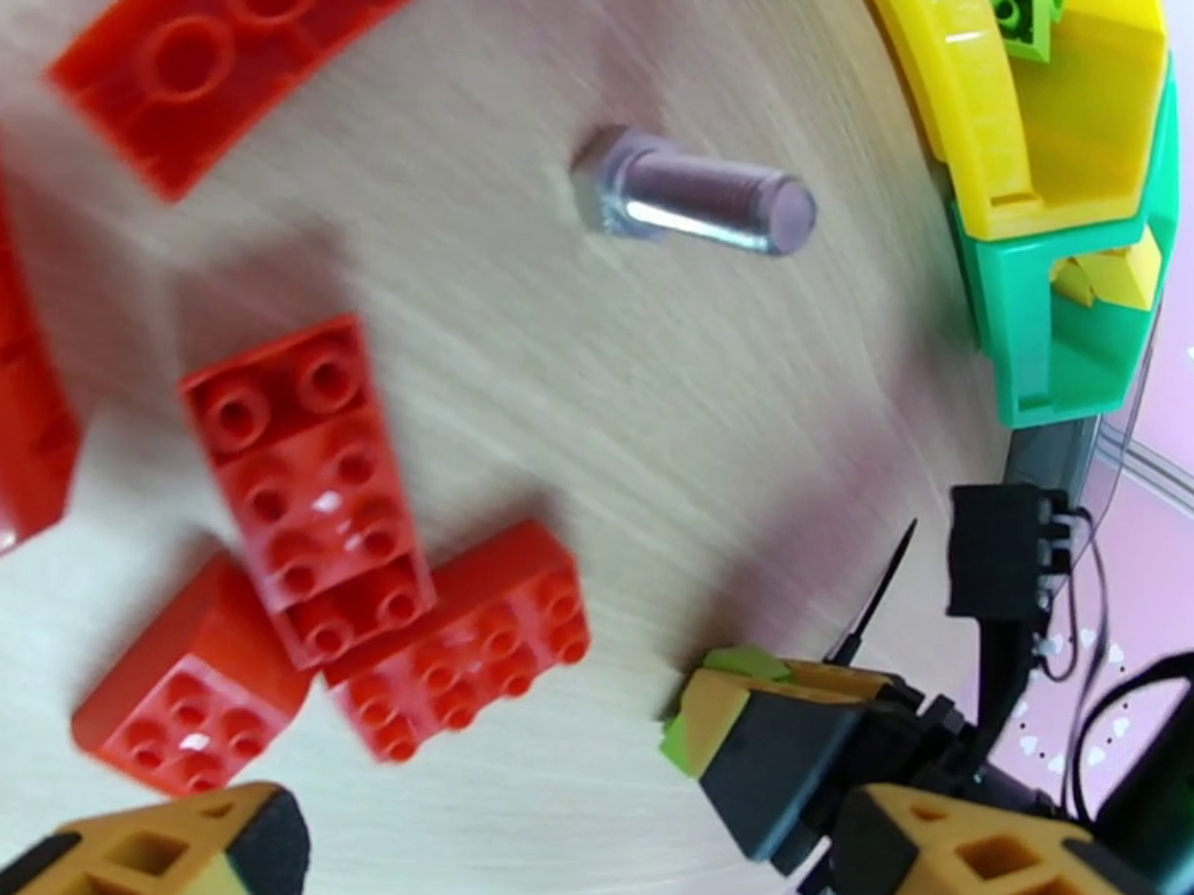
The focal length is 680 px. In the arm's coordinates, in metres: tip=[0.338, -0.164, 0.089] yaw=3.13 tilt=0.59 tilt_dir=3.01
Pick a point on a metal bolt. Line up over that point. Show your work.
Metal bolt: pixel (642, 190)
Spot straight below the gripper: (415, 616)
Error right in the image ≈ 0.055 m
Error up in the image ≈ 0.078 m
Image right, in the arm's axes = (cos(yaw), sin(yaw)) = (cos(3.13), sin(3.13)) = (-1.000, 0.012)
Image up, in the arm's axes = (-sin(yaw), cos(yaw)) = (-0.012, -1.000)
Move = error right × image right + error up × image up = 0.055 × (-1.000, 0.012) + 0.078 × (-0.012, -1.000) = (-0.056, -0.077) m
New position = tip + move = (0.338, -0.164) + (-0.056, -0.077) = (0.282, -0.241) m
Length of the move = √((-0.056)² + (-0.077)²) = 0.095 m
Lined up before moving (within 0.02 m)? 0.095 ≥ 0.02, so no
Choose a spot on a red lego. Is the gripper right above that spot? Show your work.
Red lego: pixel (509, 619)
Spot straight below the gripper: (415, 616)
Error right in the image ≈ 0.021 m
Error up in the image ≈ -0.012 m
Image right, in the arm's axes = (cos(yaw), sin(yaw)) = (cos(3.13), sin(3.13)) = (-1.000, 0.012)
Image up, in the arm's axes = (-sin(yaw), cos(yaw)) = (-0.012, -1.000)
Move = error right × image right + error up × image up = 0.021 × (-1.000, 0.012) + (-0.012) × (-0.012, -1.000) = (-0.021, 0.012) m
New position = tip + move = (0.338, -0.164) + (-0.021, 0.012) = (0.317, -0.152) m
Length of the move = √((-0.021)² + 0.012²) = 0.024 m
Lined up (within 0.02 m)? 0.024 ≥ 0.02, so no
